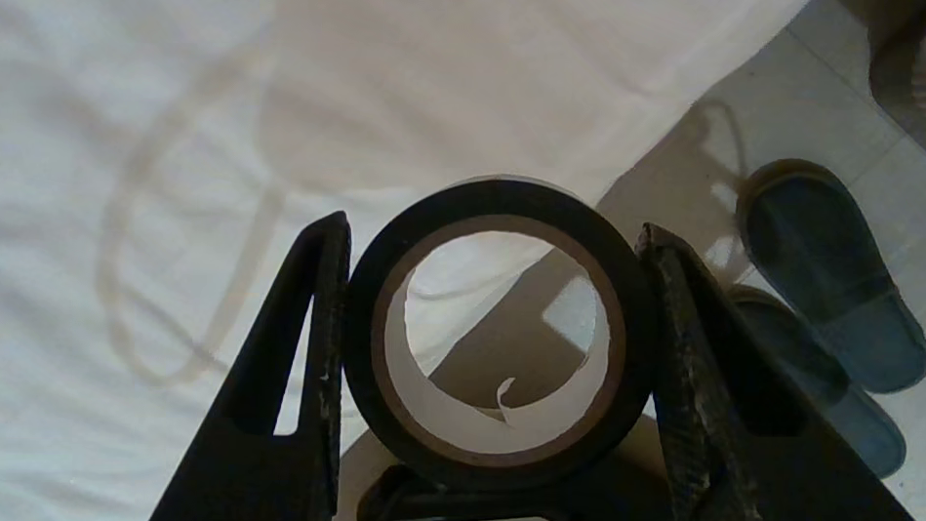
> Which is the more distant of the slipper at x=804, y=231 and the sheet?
slipper
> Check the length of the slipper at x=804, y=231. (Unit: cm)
25.8
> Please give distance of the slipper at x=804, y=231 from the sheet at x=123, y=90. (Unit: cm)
58.8
